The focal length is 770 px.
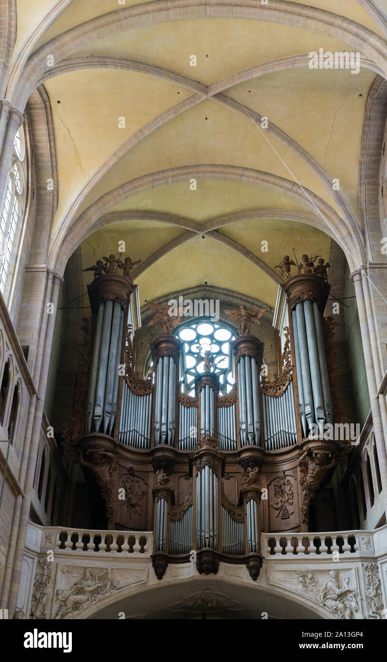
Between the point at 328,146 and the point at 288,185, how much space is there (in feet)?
4.32

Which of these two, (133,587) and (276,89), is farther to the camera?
(276,89)

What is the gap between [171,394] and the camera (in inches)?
703

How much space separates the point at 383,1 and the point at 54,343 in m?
11.0

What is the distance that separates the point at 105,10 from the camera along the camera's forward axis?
48.1 ft

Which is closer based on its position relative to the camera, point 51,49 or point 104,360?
point 51,49

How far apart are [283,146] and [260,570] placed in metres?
9.45

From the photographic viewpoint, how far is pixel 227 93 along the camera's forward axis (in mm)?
17188

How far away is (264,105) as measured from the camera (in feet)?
57.1

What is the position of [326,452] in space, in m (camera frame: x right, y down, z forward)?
(2.79, 2.55, 16.14)

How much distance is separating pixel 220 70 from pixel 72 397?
8660 mm

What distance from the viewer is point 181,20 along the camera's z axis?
1552 cm

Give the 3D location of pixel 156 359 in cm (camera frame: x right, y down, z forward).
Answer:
(-90, 69, 1877)

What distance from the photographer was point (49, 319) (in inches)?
632

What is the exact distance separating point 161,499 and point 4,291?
512 centimetres

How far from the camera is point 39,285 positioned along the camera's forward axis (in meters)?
16.3

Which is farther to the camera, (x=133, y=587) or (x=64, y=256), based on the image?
(x=64, y=256)

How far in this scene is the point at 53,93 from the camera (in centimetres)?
1656

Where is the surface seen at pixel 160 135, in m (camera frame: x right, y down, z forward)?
(-0.78, -4.56, 17.94)

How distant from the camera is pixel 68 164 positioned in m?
17.4

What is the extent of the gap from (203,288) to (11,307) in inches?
346
